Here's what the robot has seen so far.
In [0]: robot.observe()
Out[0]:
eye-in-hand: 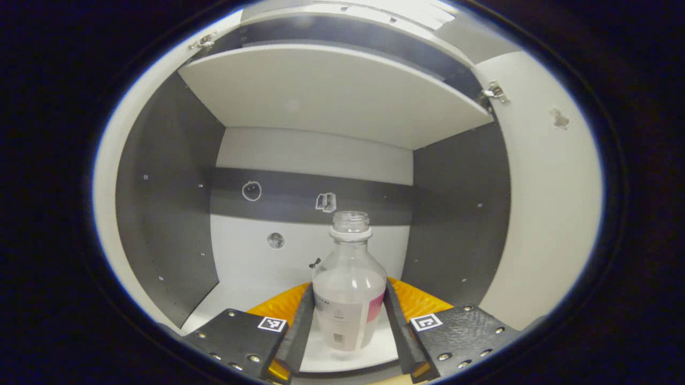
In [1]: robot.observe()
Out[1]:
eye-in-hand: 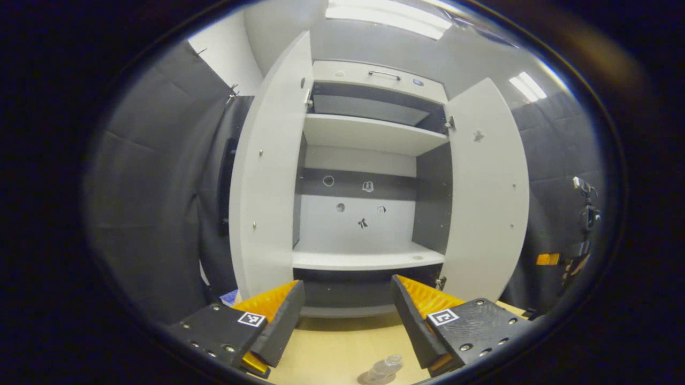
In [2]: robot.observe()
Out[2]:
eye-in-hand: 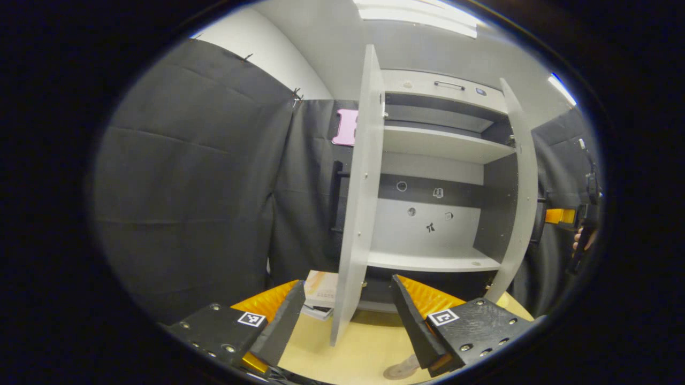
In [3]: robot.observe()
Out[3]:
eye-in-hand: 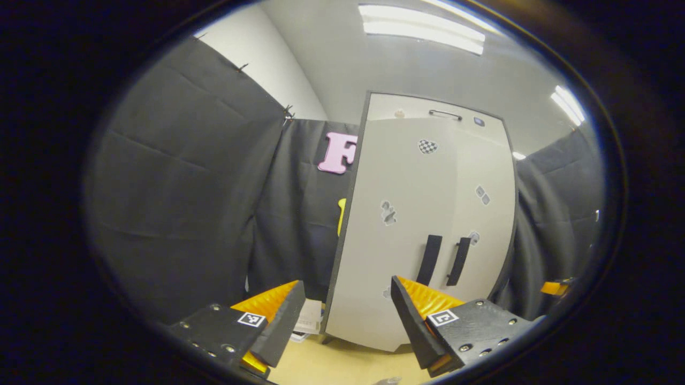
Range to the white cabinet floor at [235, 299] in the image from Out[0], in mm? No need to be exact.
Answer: The z-distance from the camera to the white cabinet floor at [235, 299] in the image from Out[0] is 286 mm.
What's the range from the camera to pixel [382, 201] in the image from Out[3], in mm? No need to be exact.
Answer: In camera coordinates, pixel [382, 201] in the image from Out[3] has a depth of 440 mm.
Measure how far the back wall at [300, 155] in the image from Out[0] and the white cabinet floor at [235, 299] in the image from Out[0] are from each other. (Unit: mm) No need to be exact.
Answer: The vector from the back wall at [300, 155] in the image from Out[0] to the white cabinet floor at [235, 299] in the image from Out[0] has a length of 439 mm.
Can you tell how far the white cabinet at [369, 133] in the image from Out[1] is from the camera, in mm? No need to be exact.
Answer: Relative to the camera, the white cabinet at [369, 133] in the image from Out[1] sits at a depth of 562 mm.
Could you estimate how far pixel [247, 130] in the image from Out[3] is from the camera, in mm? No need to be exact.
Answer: The camera sees pixel [247, 130] in the image from Out[3] at a depth of 880 mm.
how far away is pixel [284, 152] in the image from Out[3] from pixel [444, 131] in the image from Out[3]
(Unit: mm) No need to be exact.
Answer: The actual distance between pixel [444, 131] in the image from Out[3] and pixel [284, 152] in the image from Out[3] is close to 1034 mm.
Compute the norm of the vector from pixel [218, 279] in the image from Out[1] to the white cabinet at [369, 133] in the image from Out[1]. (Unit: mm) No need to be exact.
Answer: The real-world distance between pixel [218, 279] in the image from Out[1] and the white cabinet at [369, 133] in the image from Out[1] is approximately 1209 mm.
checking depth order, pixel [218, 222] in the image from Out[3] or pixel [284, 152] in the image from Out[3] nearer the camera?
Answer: Depth-wise, of pixel [218, 222] in the image from Out[3] and pixel [284, 152] in the image from Out[3], the nearer is pixel [218, 222] in the image from Out[3].
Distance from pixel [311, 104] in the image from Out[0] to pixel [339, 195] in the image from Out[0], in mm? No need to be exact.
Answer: A straight line from pixel [339, 195] in the image from Out[0] to pixel [311, 104] in the image from Out[0] would be 230 mm long.
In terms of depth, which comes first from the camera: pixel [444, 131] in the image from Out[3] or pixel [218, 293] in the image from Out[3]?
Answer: Pixel [444, 131] in the image from Out[3] and pixel [218, 293] in the image from Out[3] differ in depth, and the closer of them is pixel [444, 131] in the image from Out[3].
